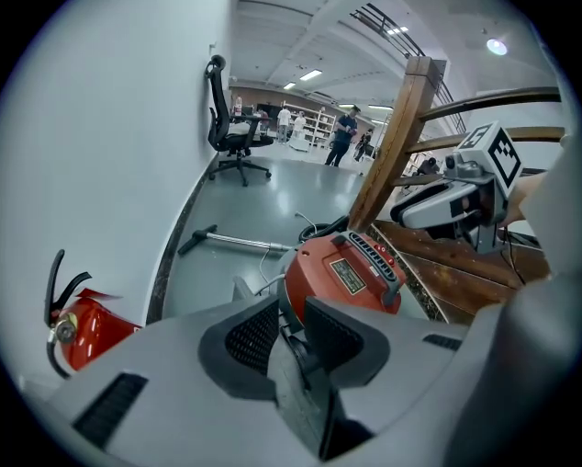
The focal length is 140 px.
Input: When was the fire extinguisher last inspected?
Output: I can't tell from this view when it was last inspected.
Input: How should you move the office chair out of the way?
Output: I should push it slowly and steadily by its backrest so that it rolls without tipping, keeping clear of the wall and of people.
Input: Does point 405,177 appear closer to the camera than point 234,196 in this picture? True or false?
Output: True.
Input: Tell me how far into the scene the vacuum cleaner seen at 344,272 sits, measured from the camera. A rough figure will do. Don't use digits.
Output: Twenty-one centimetres.
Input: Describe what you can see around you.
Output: I'm looking across a large, bright indoor space with a smooth greenish-grey floor, a plain pale wall on the left and wooden railings on the right. Close to my gripper are a red machine with a hose and a red cylinder with a black handle, and a black office chair stands further along the wall. Several people and some shelves are visible in the background.
